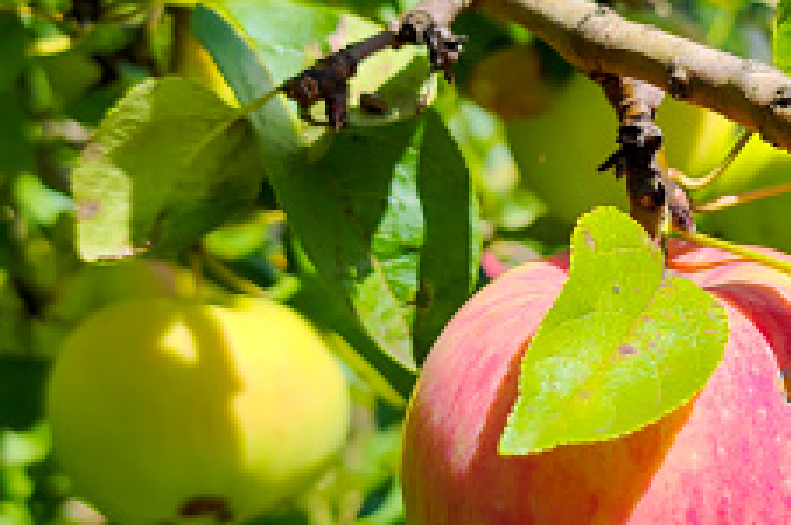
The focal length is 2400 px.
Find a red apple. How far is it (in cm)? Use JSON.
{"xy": [666, 509], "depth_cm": 34.2}
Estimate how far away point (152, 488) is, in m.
0.466
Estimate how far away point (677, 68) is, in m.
0.356
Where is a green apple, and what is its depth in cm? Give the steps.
Pixel: (194, 411)
Edge pixels: (54, 421), (348, 400)
Size in pixels = √((348 - 54)² + (421 - 400)²) = 295 px
Physical size ≈ 5.7 cm
Depth = focal length × physical size / size in pixels = 2400 × 5.7 / 295 = 46.4 cm
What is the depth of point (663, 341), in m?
0.325
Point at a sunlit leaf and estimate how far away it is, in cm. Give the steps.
Pixel: (614, 344)
Edge pixels: (533, 453), (663, 253)
Size in pixels = √((663 - 533)² + (453 - 253)²) = 239 px
Physical size ≈ 3.2 cm
Depth = focal length × physical size / size in pixels = 2400 × 3.2 / 239 = 32.1 cm
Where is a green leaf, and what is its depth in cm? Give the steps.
Pixel: (365, 215)
Edge pixels: (211, 8), (442, 327)
Size in pixels = √((442 - 211)² + (327 - 8)²) = 394 px
Physical size ≈ 6.6 cm
Depth = focal length × physical size / size in pixels = 2400 × 6.6 / 394 = 40.2 cm
